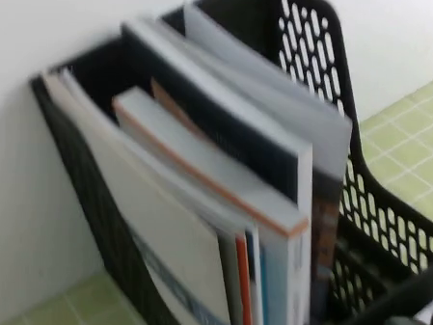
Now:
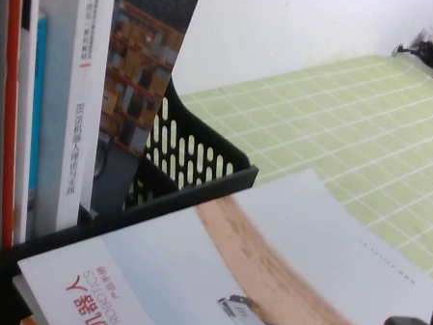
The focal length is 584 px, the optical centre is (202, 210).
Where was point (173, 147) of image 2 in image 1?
[373, 214]
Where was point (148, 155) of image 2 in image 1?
[348, 216]
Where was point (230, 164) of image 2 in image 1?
[432, 238]
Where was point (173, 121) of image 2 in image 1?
[369, 193]
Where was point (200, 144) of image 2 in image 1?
[399, 216]
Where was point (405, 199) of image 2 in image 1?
out of view
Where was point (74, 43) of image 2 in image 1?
[287, 267]
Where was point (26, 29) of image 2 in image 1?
[253, 281]
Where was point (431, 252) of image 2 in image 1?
out of view
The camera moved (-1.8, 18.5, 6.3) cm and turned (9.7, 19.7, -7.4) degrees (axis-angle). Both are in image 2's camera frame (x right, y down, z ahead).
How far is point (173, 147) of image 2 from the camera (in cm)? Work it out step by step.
Same point in image 1: (373, 214)
Lens distortion: small
With the camera's turn undone = (373, 214) rotated by (-9.7, -19.7, 7.4) degrees = (160, 321)
Shift in y = 321 - 147 = 174 px
Pixels from centre = 321 - 210 = 111 px
Depth = (focal length × move down - pixels from centre × move ahead) / shift = (584 × 18.5 - 111 × 6.3) / 174 = (10804 - 699.3) / 174 = 10104.7 / 174 = 58.1 cm
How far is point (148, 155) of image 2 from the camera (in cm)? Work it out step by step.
Same point in image 1: (348, 216)
Lens distortion: small
With the camera's turn undone = (348, 216) rotated by (-9.7, -19.7, 7.4) degrees = (136, 321)
Shift in y = 321 - 155 = 166 px
Pixels from centre = 321 - 210 = 111 px
Depth = (focal length × move down - pixels from centre × move ahead) / shift = (584 × 18.5 - 111 × 6.3) / 166 = (10804 - 699.3) / 166 = 10104.7 / 166 = 60.9 cm
